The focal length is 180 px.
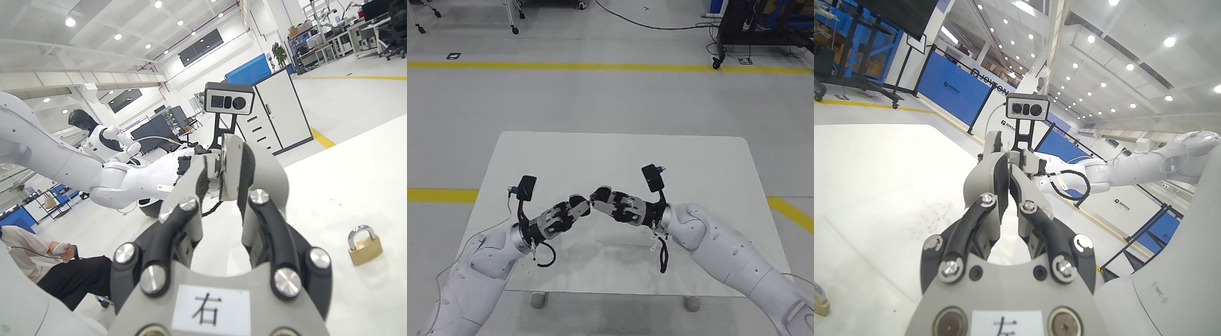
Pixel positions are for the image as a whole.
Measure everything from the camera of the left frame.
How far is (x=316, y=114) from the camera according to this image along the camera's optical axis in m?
2.570

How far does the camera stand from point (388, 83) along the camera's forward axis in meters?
2.088

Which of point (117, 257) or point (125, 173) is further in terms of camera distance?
point (125, 173)

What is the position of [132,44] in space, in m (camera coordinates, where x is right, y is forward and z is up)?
(-2.020, 5.001, 3.555)

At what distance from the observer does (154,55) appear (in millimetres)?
5931

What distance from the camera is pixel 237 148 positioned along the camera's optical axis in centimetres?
15.4

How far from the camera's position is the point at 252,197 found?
0.084 m

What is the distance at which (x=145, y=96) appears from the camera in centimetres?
577.3

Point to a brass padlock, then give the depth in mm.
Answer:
[365,248], 229 mm

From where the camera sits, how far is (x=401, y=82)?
6.207 feet

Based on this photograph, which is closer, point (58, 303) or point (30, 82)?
point (58, 303)

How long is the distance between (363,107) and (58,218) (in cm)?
690.2

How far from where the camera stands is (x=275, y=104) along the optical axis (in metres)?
1.942

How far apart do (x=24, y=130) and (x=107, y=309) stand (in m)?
1.898

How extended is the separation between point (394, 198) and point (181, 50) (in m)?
6.890

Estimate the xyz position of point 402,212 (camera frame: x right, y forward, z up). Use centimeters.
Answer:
(31.4, 25.4, -7.2)

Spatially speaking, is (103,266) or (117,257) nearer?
(117,257)

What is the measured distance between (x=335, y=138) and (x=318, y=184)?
5.980ft
